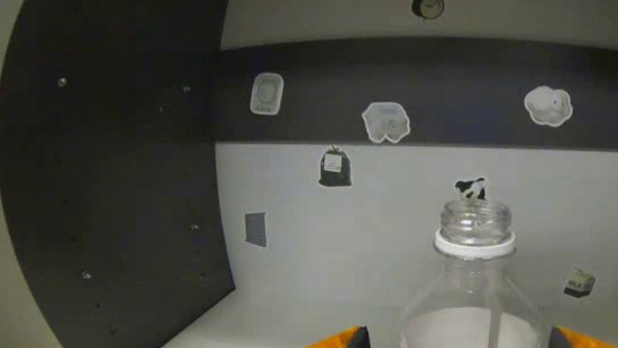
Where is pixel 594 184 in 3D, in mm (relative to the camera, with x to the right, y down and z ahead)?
(258, 11, 256)

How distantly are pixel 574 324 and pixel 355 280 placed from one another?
0.764ft

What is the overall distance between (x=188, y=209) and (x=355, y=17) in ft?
0.907

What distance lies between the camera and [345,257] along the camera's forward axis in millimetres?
372

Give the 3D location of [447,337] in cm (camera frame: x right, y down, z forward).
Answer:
(4.4, 6.7, 11.1)

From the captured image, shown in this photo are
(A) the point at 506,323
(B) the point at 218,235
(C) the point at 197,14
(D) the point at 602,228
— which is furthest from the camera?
(B) the point at 218,235

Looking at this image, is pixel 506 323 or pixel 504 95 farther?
pixel 504 95

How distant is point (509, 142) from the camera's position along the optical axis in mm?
287

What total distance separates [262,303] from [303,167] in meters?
0.187

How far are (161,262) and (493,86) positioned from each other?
36.5cm

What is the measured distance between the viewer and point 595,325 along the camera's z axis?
238mm

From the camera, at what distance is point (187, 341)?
1.049 feet

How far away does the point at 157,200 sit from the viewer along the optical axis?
0.330 meters

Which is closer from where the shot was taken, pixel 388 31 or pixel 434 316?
pixel 434 316

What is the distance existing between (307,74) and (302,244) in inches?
7.84

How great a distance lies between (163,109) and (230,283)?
0.801 feet

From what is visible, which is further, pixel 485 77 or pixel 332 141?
pixel 332 141

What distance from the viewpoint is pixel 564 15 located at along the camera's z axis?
9.85 inches

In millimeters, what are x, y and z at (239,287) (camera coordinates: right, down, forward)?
(-99, 157, 442)

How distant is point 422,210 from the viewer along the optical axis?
330mm

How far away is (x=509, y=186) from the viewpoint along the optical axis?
292 millimetres

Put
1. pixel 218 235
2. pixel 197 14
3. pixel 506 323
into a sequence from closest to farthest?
pixel 506 323 → pixel 197 14 → pixel 218 235

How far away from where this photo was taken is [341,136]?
13.87 inches
